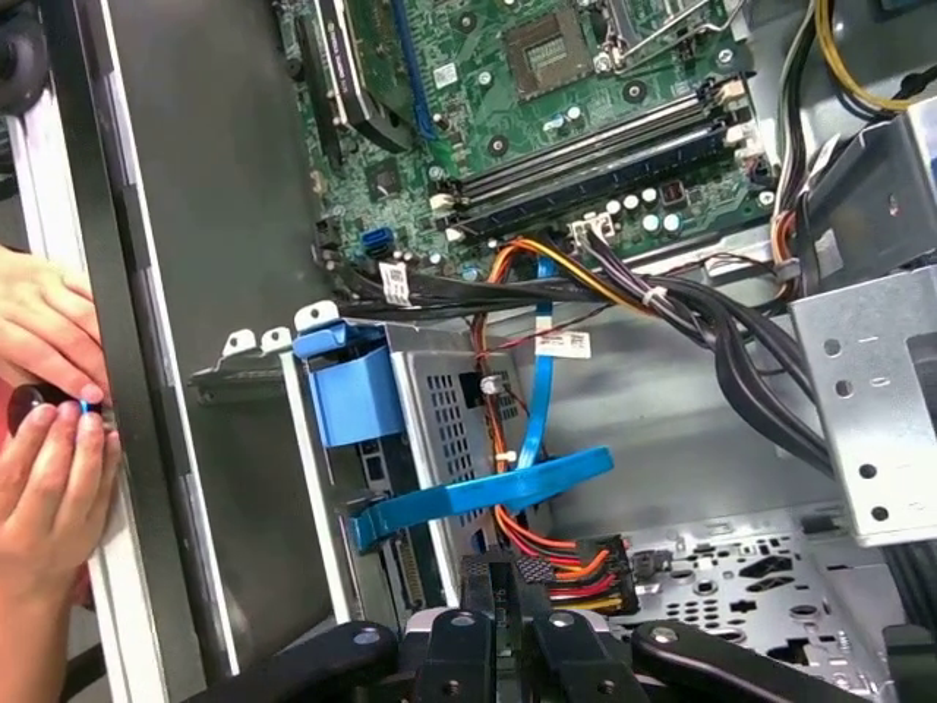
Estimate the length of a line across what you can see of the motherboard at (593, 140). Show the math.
Actual span ~ 26.0 cm
Edges: (306, 140), (759, 140)
Apparent span = 759 - 306 = 453 px
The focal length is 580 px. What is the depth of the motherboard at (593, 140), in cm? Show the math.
Distance from the camera = focal length * actual span / apparent span = 580 * 26.0 / 453 = 33.3 cm
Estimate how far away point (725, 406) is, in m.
0.298
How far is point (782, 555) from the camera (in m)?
0.254
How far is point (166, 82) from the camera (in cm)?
25.2
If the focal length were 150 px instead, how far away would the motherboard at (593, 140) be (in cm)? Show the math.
Distance from the camera = focal length * actual span / apparent span = 150 * 26.0 / 453 = 8.6 cm
